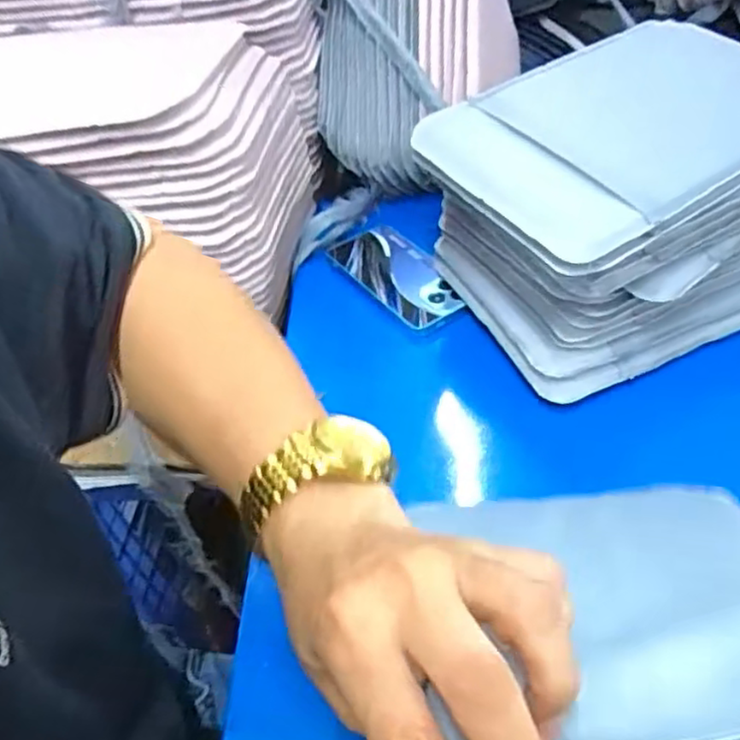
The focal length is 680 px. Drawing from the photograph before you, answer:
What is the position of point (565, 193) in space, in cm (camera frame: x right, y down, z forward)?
(14.8, -13.0, 49.4)

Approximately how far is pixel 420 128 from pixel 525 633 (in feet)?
1.590

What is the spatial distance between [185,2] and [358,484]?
1.902ft

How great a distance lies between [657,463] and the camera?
1.806ft

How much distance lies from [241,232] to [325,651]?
0.442m

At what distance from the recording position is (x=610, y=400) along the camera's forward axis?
0.534m

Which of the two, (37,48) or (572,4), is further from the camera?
(572,4)

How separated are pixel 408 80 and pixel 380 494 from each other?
58.0 centimetres

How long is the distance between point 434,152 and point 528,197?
0.098 m

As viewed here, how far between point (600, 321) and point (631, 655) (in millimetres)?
335

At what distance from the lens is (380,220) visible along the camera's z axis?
0.777 meters

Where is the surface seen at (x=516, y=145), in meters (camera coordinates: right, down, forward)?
(0.120, -0.177, 0.539)

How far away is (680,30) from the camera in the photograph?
62.9 cm

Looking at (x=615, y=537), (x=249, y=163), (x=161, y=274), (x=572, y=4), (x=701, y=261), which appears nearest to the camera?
(x=615, y=537)

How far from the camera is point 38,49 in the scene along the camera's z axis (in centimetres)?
74.9

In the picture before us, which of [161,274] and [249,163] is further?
[249,163]

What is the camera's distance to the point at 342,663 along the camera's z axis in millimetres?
203

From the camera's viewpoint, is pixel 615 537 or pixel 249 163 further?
pixel 249 163

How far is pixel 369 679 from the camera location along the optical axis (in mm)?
197

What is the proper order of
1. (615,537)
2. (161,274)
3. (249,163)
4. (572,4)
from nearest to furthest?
(615,537)
(161,274)
(249,163)
(572,4)

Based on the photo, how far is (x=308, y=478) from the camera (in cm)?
29.5

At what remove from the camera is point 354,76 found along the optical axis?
79.1 cm

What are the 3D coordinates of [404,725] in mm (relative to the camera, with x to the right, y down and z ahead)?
(11, 100, 186)
